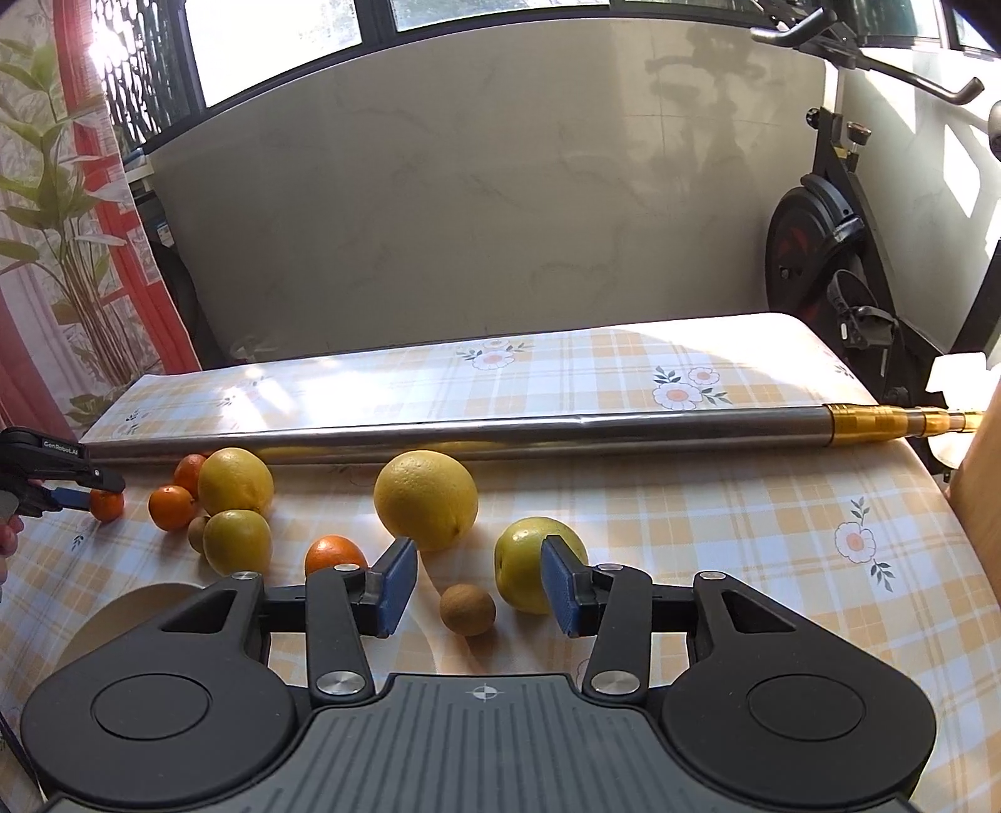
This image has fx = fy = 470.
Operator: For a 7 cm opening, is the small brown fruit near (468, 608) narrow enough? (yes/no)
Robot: Yes.
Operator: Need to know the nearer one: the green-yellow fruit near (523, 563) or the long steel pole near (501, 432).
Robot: The green-yellow fruit.
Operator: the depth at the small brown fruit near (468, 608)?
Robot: 21.0 cm.
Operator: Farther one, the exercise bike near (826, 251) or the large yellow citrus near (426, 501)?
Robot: The exercise bike.
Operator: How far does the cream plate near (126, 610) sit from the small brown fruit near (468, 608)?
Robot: 23.3 cm.
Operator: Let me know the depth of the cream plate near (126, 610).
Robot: 22.9 cm.
